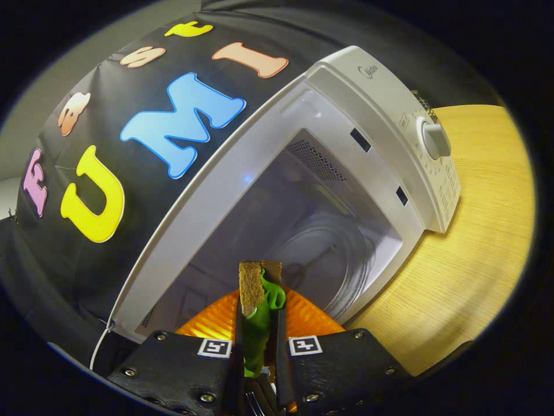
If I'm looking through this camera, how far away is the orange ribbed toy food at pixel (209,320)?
8.1 centimeters
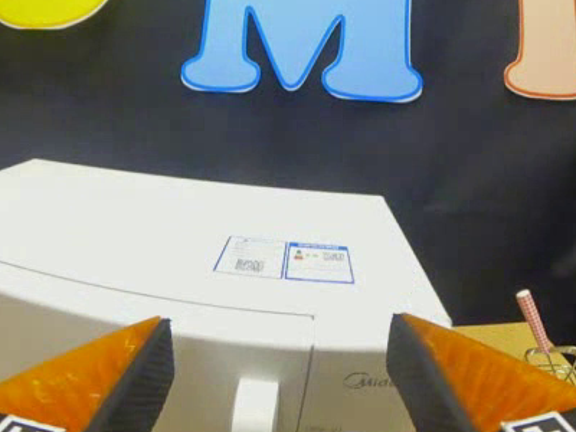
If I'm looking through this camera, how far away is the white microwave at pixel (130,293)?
22.7 centimeters
